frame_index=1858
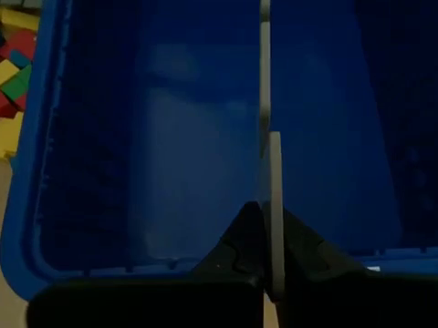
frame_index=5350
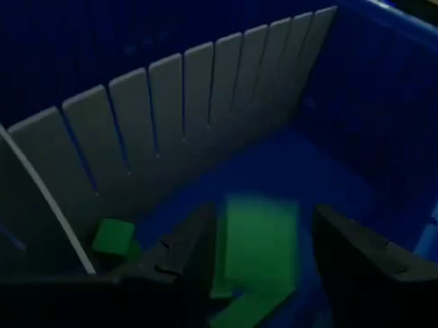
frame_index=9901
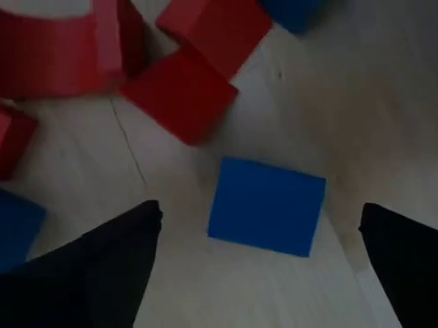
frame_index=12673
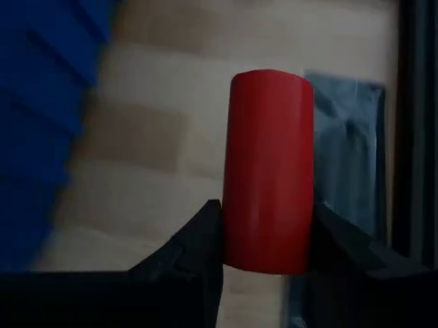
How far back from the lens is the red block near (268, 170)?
8.5 cm.
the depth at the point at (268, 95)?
9.0 cm.
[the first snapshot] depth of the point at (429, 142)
32.6 cm.
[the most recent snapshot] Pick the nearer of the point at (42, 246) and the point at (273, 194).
The point at (273, 194).
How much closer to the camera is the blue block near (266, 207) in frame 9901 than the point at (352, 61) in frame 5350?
22.5 cm.
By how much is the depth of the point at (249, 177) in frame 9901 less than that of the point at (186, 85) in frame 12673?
9.8 cm.
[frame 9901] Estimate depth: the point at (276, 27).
12.6 cm.
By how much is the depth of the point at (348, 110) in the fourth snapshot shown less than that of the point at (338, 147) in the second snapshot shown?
20.6 cm.
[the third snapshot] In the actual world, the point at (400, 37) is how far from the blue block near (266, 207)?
9.5 cm.
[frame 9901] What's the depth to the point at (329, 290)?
12.9 cm.
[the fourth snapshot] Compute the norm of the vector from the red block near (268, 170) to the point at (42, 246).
15.6 cm.
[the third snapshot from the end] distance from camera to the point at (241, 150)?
38.6 cm.
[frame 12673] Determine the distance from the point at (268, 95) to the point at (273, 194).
3.0 cm.
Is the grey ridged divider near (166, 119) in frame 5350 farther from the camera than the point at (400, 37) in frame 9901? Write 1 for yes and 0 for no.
1
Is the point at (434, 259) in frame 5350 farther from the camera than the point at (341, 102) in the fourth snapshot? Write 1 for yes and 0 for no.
0
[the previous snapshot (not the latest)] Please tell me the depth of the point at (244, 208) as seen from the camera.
10.7 cm.
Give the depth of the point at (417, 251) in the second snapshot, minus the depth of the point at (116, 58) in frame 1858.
-25.3 cm.
